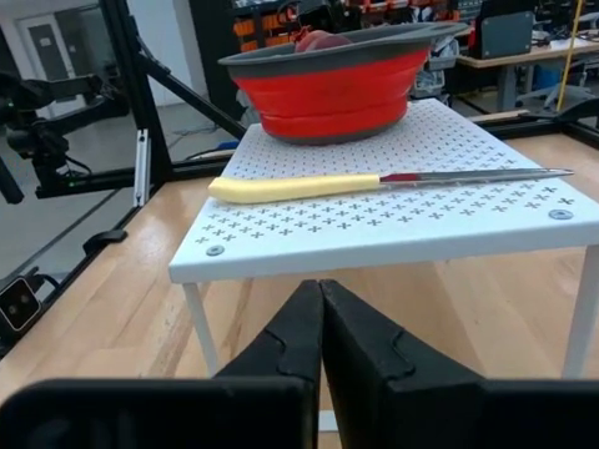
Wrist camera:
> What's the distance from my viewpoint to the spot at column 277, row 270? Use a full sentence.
In camera coordinates, the spot at column 277, row 270 has a depth of 204mm.
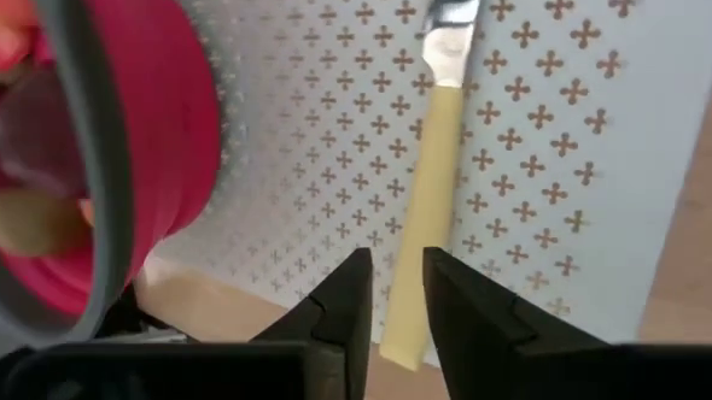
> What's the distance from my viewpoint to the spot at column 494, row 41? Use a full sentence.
In camera coordinates, the spot at column 494, row 41 has a depth of 113mm.
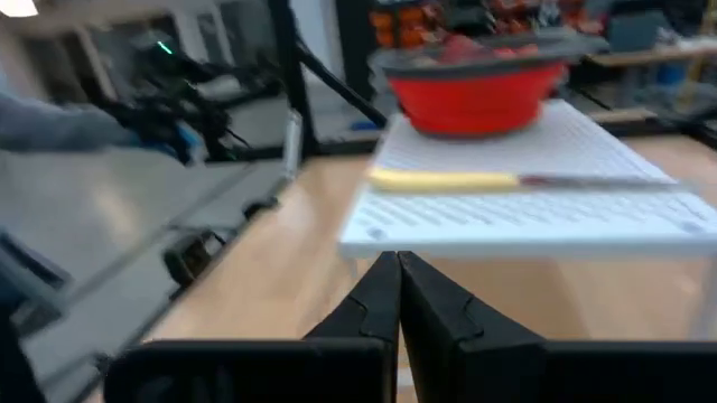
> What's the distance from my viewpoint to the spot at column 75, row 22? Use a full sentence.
In camera coordinates, the spot at column 75, row 22 has a depth of 4115mm.
